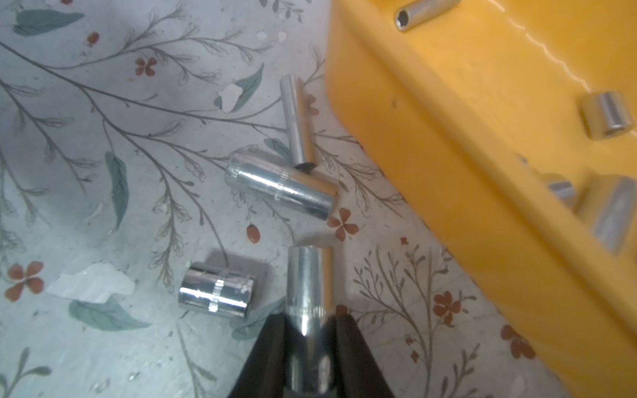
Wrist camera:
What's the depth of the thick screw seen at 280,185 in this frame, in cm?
10.4
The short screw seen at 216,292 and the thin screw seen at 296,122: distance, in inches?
3.1
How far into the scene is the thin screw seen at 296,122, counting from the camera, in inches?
4.7
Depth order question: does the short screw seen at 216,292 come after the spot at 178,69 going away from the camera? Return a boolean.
False
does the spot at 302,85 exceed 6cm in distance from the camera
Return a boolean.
True
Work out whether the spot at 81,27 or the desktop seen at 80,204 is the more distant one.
spot at 81,27
